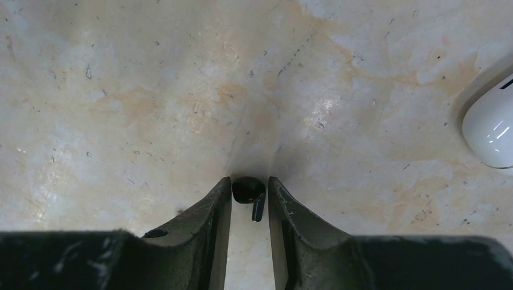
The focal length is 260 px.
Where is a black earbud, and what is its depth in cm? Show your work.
Position in the image: (248, 187)
Endpoints: (238, 178), (263, 208)
Apparent size = sqrt((263 - 238)**2 + (208 - 178)**2) = 39 px
Real size ~ 2.4 cm
Distance from the camera = focal length * real size / apparent size = 260 * 2.4 / 39 = 16.0 cm
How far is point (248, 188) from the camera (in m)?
0.147
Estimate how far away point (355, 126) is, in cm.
13.7
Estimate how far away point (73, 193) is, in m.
0.160
